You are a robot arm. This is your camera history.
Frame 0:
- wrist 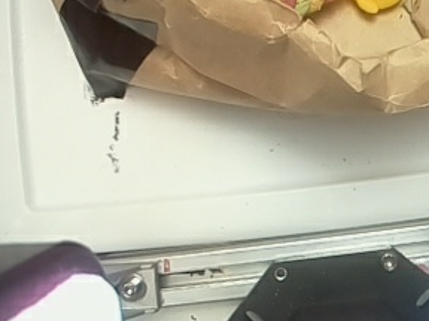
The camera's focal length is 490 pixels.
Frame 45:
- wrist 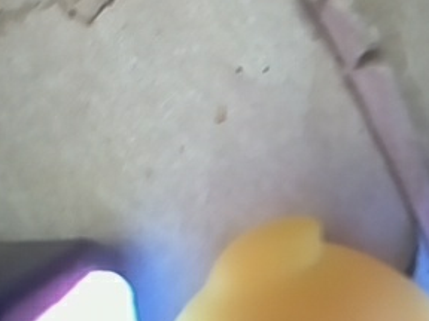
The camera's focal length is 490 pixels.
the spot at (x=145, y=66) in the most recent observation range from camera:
6.6 cm
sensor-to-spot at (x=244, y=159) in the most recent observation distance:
6.5 cm
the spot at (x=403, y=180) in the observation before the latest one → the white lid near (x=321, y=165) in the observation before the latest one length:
4.8 cm
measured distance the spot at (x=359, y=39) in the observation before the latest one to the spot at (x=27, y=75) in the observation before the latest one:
20.4 cm
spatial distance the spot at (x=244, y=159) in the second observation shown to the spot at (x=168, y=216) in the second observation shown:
1.2 cm
